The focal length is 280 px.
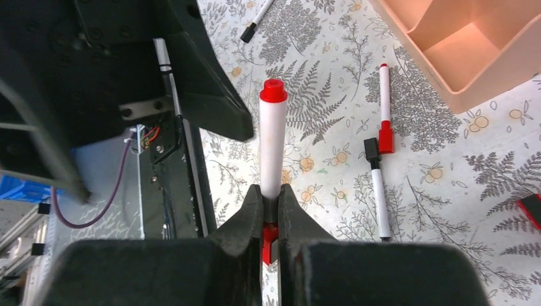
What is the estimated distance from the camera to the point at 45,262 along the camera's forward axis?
64.1cm

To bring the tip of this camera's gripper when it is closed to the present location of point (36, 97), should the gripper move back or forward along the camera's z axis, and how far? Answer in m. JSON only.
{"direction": "back", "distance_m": 0.052}

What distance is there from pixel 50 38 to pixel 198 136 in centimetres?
33.6

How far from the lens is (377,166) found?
279 mm

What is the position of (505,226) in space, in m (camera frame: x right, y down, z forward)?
(0.186, 0.056, 0.218)

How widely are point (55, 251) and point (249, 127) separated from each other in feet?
2.422

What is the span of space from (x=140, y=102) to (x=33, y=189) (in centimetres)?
72.7

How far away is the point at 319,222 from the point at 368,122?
0.405 feet

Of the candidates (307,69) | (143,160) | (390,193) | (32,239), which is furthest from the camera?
(32,239)

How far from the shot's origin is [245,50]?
46.4 centimetres

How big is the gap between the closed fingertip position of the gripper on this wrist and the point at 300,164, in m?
0.194

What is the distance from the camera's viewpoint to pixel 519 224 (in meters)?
0.213

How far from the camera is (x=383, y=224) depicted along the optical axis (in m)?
0.260

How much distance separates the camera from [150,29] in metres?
0.162

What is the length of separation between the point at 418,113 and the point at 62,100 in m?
0.293

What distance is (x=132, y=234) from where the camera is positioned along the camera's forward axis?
0.482 metres

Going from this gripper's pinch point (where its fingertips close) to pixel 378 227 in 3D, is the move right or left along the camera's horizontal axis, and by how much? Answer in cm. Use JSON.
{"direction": "right", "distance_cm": 10.3}

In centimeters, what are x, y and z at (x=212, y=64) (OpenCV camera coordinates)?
(-3.1, -4.7, 14.0)

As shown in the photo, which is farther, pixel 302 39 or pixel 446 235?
pixel 302 39

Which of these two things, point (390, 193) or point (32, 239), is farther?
point (32, 239)

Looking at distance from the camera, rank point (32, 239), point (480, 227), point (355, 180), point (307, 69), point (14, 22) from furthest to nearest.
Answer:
point (32, 239)
point (307, 69)
point (355, 180)
point (480, 227)
point (14, 22)

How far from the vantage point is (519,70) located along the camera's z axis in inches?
8.62

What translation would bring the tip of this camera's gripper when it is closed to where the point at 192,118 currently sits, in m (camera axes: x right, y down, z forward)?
(-0.050, -0.042, 0.025)

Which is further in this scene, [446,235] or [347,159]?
[347,159]

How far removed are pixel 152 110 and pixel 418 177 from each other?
23.9 cm

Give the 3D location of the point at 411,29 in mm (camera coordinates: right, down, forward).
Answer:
(134, -122, 264)

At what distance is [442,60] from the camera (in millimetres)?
280
